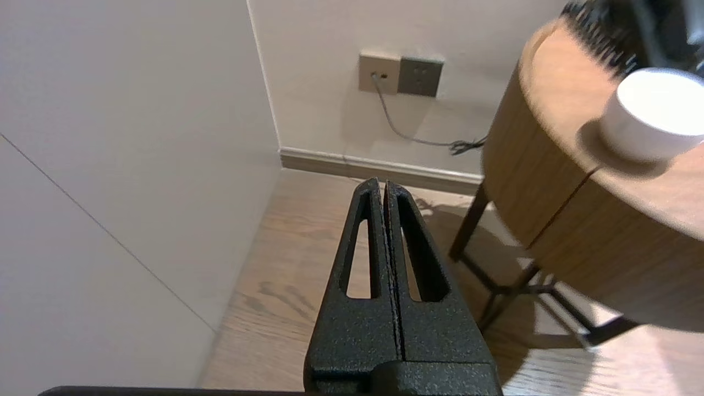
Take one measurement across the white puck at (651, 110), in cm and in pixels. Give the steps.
Physical size ≈ 8.5 cm
Opposite edges: (651, 67), (651, 161)
Apparent size = 161 − 67 = 94 px
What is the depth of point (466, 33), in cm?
66.0
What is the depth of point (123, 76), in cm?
42.7
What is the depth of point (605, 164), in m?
0.330
